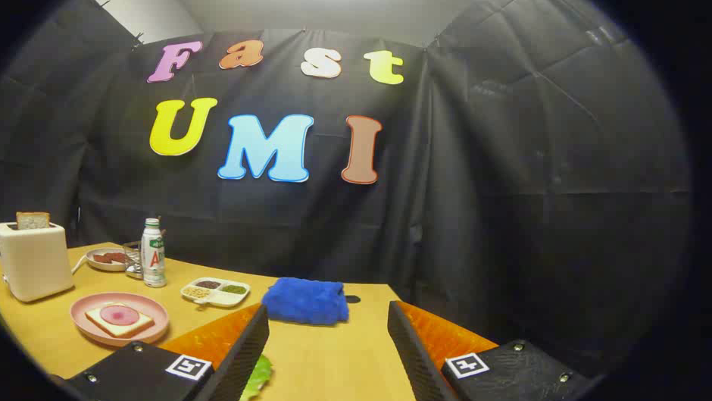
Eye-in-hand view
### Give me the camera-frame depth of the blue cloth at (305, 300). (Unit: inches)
The depth is 19.4 in.

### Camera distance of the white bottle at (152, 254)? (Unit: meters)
About 0.464 m.

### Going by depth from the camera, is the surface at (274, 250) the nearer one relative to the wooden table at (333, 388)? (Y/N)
N.

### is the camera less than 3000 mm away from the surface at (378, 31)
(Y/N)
Y.

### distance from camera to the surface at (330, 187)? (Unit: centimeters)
Its depth is about 96.6 cm.

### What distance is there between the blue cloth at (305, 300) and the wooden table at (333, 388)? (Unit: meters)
Around 0.257 m, point to point.

